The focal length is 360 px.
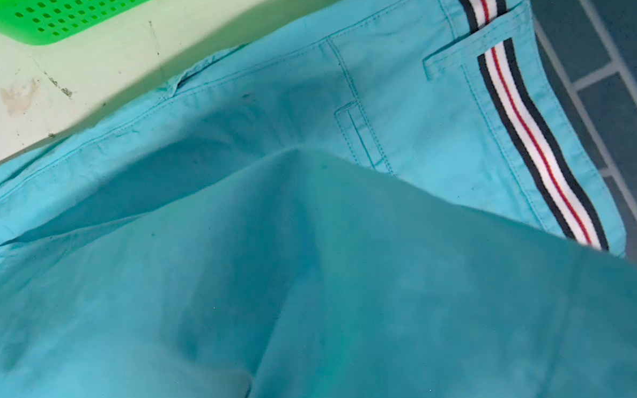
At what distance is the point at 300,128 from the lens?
9.64 inches

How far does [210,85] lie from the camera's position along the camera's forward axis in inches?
9.40

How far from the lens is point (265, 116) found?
0.244m

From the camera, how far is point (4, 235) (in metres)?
0.223

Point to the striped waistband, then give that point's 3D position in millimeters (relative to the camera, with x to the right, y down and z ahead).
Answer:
(528, 122), at (136, -48, 261)

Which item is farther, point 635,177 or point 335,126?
point 635,177

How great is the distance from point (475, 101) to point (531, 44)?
50mm

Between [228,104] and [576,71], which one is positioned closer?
[228,104]

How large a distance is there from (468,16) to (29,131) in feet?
1.058

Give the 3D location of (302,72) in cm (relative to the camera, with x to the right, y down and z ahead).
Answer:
(-1.3, -8.1, 24.7)

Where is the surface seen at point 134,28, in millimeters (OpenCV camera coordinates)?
(-143, -123, 259)

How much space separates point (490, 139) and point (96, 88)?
11.22 inches

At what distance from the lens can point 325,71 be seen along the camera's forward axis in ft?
0.814

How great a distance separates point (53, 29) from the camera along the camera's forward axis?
22.6 cm

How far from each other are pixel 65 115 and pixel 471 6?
0.296m

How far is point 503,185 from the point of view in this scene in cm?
26.2

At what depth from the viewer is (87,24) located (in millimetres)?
239
